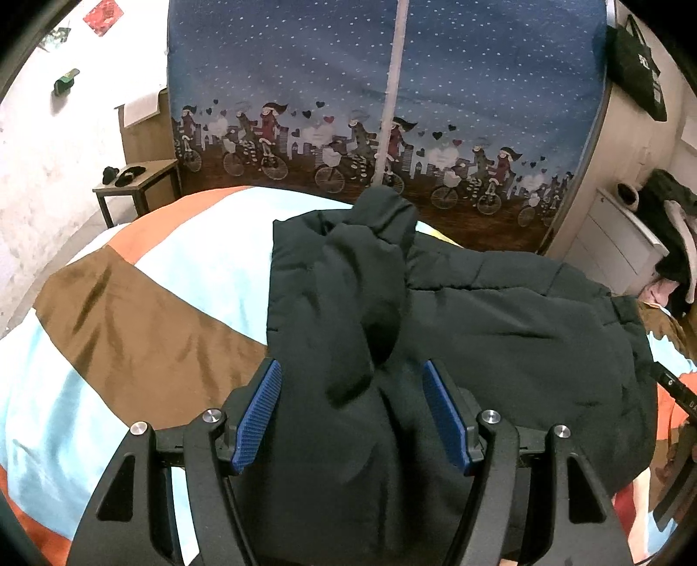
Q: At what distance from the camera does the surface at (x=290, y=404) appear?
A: approx. 125 mm
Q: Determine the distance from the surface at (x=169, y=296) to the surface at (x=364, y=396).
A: approx. 241 mm
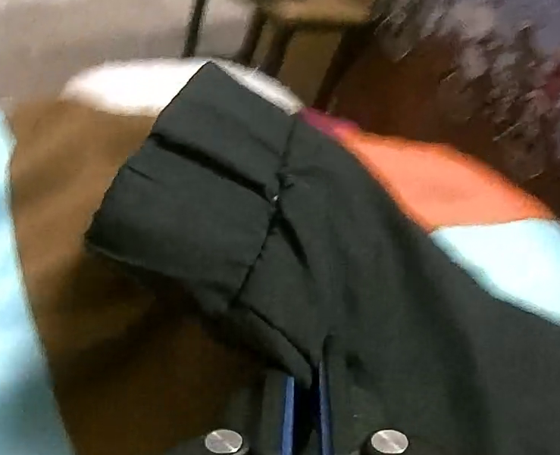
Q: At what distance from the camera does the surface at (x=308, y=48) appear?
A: approx. 1058 mm
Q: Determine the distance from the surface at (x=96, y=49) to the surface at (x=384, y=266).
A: approx. 1422 mm
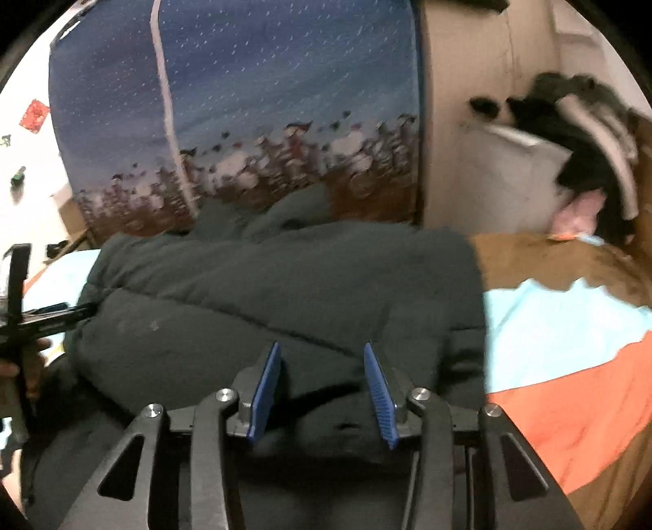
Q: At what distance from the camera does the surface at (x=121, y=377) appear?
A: approx. 130 mm
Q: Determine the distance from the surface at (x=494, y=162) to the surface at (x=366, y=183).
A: approx. 433 mm
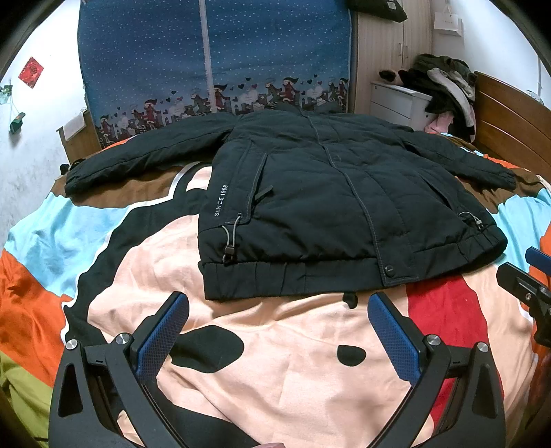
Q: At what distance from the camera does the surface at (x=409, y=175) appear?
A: approx. 298 mm
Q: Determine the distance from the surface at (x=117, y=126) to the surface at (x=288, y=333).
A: approx. 1418 mm
